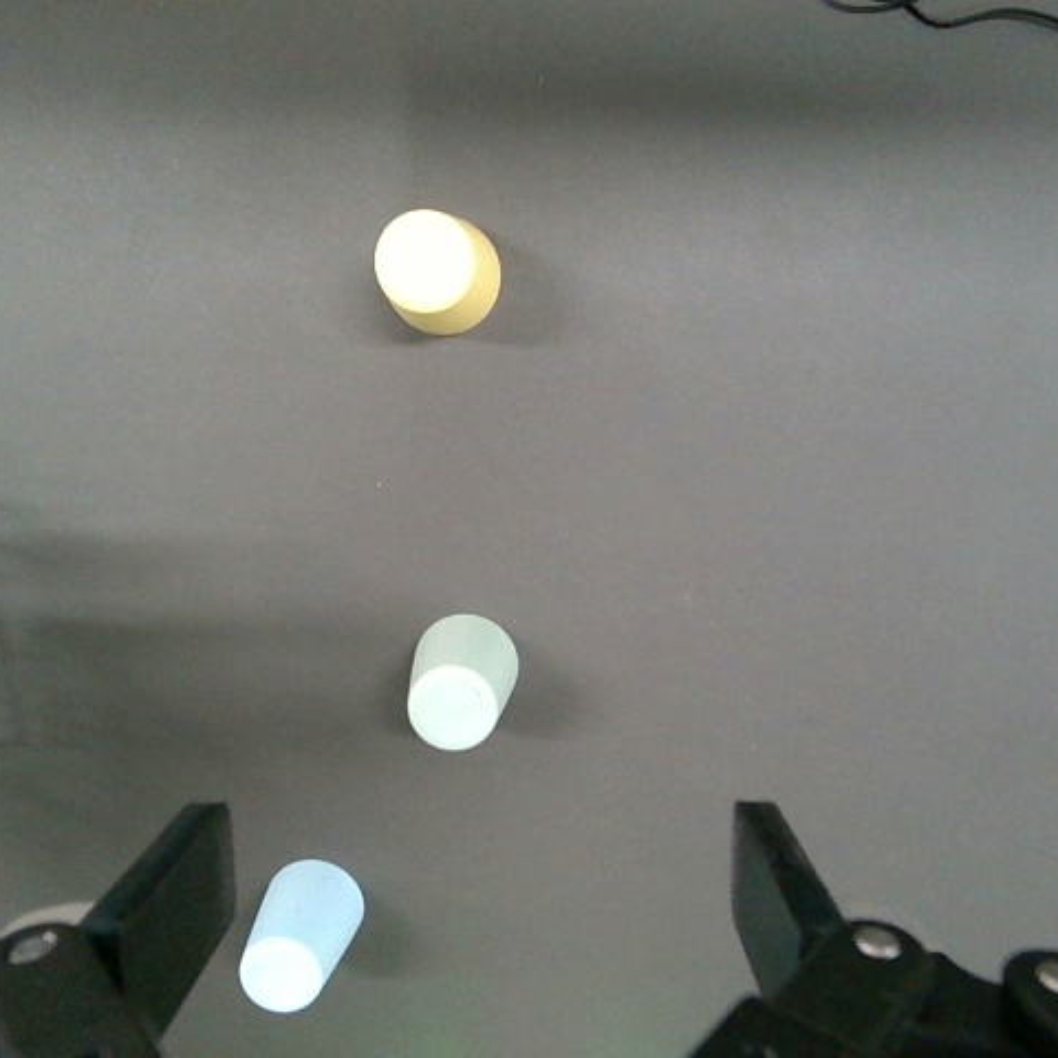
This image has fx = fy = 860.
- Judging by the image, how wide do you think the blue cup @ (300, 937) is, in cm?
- 6.7 centimeters
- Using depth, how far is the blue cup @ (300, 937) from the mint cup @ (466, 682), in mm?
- 221 millimeters
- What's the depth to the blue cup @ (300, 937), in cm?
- 57.2 centimeters
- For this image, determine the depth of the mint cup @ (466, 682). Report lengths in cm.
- 52.3 centimeters
